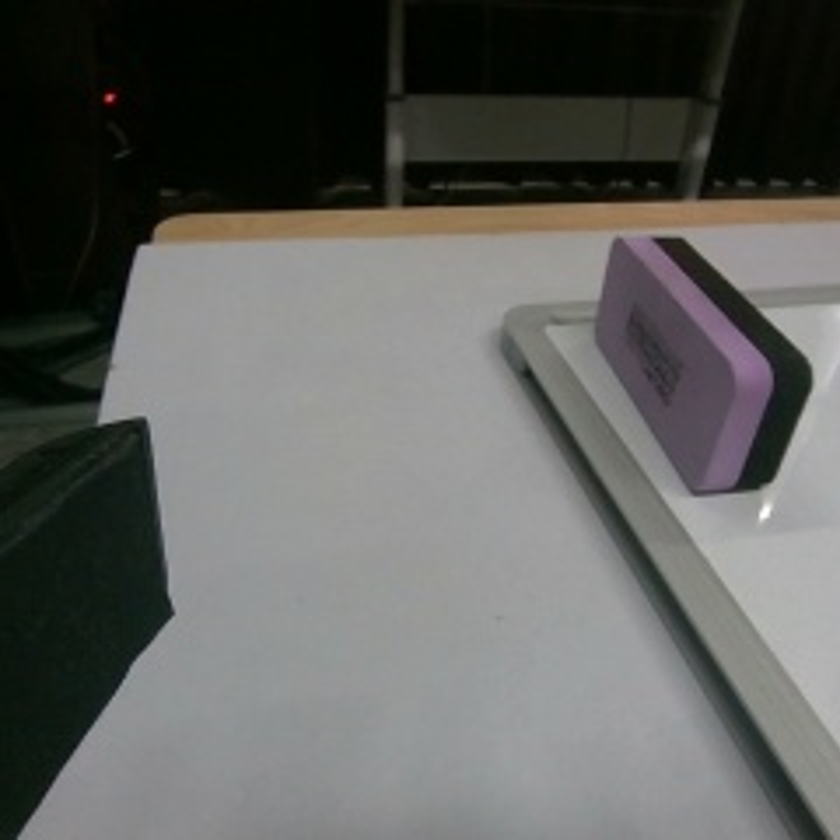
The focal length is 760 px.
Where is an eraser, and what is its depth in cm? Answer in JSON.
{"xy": [712, 369], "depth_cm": 24.2}
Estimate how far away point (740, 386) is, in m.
0.23
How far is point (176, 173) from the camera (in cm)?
178.6
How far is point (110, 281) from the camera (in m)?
1.43
